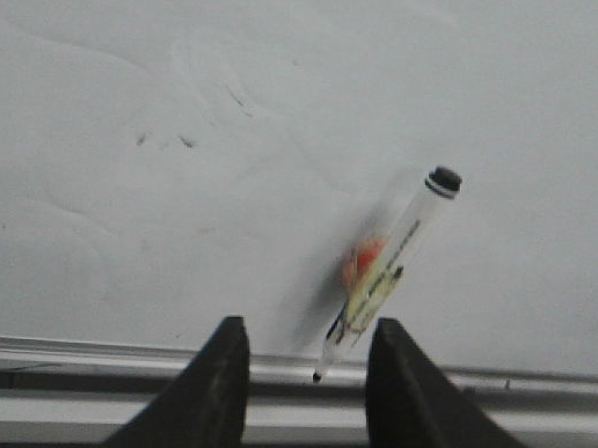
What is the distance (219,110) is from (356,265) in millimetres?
105

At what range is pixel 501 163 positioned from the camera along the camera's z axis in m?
0.275

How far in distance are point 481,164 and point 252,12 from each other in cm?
13.3

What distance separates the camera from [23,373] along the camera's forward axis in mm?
287

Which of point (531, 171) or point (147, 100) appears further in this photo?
point (531, 171)

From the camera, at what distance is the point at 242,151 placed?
241 millimetres

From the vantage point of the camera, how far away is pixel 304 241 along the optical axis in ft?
0.913

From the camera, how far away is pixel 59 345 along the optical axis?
0.284 meters

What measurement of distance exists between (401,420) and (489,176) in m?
0.212

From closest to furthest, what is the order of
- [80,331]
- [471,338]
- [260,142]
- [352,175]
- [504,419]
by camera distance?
1. [260,142]
2. [352,175]
3. [80,331]
4. [471,338]
5. [504,419]

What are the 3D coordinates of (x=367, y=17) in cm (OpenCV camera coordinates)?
(2.7, -8.0, 21.8)

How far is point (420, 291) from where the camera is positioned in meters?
0.319

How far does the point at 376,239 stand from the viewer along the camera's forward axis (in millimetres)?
286

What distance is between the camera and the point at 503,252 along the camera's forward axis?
31.4 cm

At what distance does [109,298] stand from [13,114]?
0.098m

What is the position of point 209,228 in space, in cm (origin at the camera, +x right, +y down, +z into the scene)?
(-4.1, 0.2, 26.1)

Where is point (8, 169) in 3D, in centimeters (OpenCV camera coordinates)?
(-11.2, -2.1, 22.4)

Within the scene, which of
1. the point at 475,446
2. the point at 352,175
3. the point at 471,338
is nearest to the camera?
the point at 475,446

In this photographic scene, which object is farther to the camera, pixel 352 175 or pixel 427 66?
pixel 352 175

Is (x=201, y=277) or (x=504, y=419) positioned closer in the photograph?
(x=201, y=277)

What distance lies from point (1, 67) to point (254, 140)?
0.095 m

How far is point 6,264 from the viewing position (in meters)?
0.249

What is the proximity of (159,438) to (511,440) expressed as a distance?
0.147 feet
